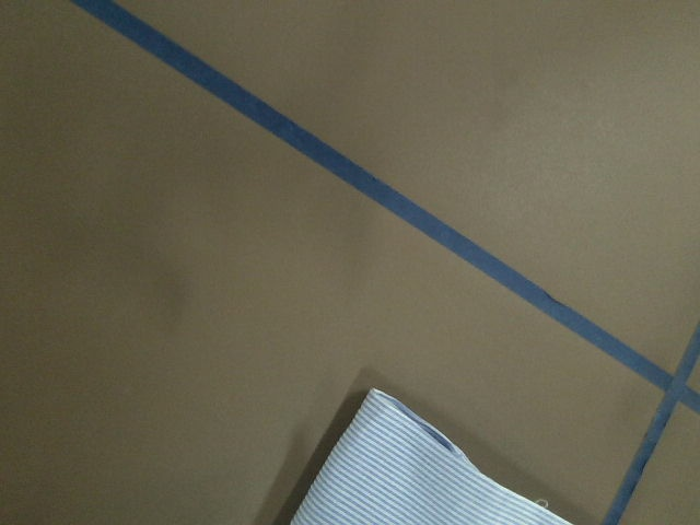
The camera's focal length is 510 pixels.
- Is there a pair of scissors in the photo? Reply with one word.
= No
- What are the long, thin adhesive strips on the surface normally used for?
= Masking or marking off areas
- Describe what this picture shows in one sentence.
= A folded piece of blue-and-white striped fabric lies on a brownish surface marked with crossing strips of blue tape.
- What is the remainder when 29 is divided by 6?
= The remainder is 5.
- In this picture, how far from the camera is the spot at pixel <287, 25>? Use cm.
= 23.2
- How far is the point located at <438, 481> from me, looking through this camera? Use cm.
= 24.5
